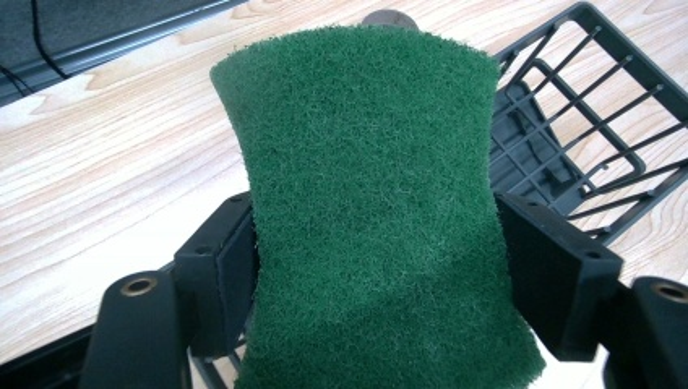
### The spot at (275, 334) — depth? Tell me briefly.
Estimated at 7.1 centimetres.

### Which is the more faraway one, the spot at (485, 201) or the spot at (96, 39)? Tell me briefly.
The spot at (96, 39), by depth.

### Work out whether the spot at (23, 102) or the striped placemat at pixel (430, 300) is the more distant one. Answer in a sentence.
I don't see a striped placemat.

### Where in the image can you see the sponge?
(365, 201)

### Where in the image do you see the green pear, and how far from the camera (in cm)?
There isn't a green pear in this view.

